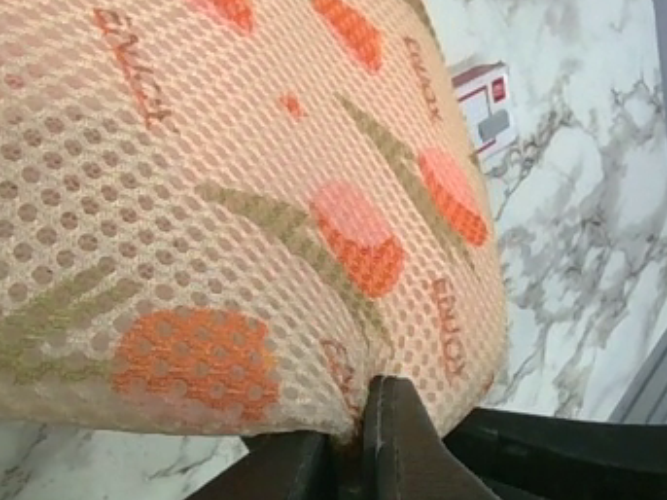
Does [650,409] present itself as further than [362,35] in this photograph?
Yes

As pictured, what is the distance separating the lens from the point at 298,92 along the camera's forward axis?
0.514 feet

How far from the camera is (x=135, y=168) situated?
114 mm

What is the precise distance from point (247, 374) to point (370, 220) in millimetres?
50

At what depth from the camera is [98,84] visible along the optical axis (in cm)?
11.7

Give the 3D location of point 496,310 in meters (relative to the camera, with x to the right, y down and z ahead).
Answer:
(0.036, 0.013, 0.185)

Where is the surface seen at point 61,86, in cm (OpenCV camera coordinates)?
(-3.5, -2.1, 11.2)

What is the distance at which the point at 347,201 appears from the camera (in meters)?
0.15

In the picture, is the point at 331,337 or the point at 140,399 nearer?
the point at 140,399

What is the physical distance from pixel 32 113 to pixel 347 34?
8.9cm

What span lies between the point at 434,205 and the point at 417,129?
1.9 centimetres

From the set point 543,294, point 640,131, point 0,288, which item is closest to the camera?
point 0,288

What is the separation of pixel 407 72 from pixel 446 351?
68 millimetres

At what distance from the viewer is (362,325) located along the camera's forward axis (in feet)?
0.47

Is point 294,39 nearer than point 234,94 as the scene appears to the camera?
No

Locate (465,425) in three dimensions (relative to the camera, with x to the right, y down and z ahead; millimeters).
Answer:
(27, 36, 170)

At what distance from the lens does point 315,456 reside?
105 millimetres

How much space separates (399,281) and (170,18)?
6.0 centimetres

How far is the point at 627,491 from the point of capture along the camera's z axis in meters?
0.15

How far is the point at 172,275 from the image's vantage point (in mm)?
112

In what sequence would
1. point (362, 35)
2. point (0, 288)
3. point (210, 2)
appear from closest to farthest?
point (0, 288), point (210, 2), point (362, 35)

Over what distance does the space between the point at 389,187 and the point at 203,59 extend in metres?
0.05

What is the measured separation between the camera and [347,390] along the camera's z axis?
130 millimetres
